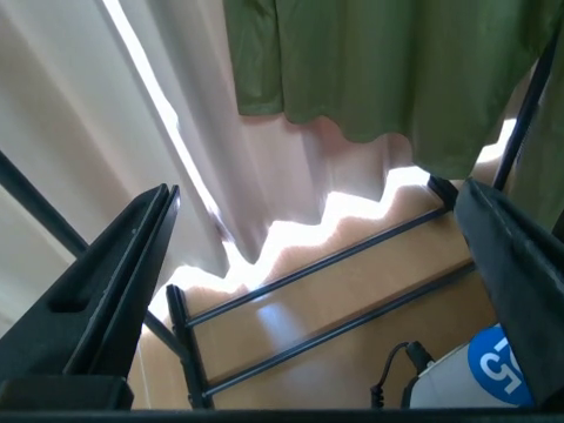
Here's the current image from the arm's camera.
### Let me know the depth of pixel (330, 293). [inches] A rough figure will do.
35in

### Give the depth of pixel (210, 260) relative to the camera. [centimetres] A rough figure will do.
90cm

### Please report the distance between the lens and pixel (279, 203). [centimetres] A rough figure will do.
91cm

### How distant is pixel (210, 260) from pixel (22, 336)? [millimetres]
816mm

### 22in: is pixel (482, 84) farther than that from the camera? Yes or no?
no

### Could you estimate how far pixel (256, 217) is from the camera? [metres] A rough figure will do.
0.89m

